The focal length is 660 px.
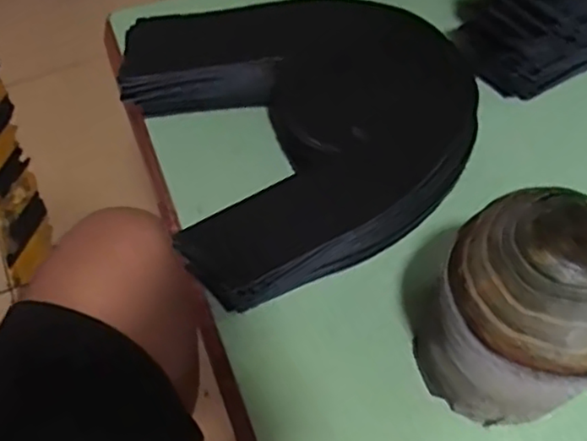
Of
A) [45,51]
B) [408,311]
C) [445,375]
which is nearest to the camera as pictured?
[445,375]

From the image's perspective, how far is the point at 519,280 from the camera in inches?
12.41

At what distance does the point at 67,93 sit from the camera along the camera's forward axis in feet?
4.87

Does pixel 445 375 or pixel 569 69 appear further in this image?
pixel 569 69

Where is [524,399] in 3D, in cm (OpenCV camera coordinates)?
(12.6, 9.7, 36.3)

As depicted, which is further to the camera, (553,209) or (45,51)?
(45,51)

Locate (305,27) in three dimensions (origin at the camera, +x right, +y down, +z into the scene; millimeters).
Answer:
(9, -145, 495)

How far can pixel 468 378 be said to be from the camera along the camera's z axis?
37.6cm

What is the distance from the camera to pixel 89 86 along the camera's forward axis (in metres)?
1.49

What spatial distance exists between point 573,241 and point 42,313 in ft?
1.21

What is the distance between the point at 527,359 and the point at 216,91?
0.31 m

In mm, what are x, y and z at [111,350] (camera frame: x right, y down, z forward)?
(-133, 95, 484)

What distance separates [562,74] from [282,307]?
0.31 metres

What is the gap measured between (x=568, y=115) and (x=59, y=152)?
1.14 metres

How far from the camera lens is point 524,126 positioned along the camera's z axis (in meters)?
0.54

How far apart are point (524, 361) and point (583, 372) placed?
2.8cm

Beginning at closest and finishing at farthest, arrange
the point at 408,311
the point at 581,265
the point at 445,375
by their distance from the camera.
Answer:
the point at 581,265 < the point at 445,375 < the point at 408,311

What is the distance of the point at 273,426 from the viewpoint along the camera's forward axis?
1.414ft

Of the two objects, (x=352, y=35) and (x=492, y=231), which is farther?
(x=352, y=35)

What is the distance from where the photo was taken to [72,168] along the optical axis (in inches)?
55.61

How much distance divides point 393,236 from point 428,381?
104 millimetres

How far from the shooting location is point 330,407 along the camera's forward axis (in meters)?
0.44

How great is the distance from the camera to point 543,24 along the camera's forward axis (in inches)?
19.14
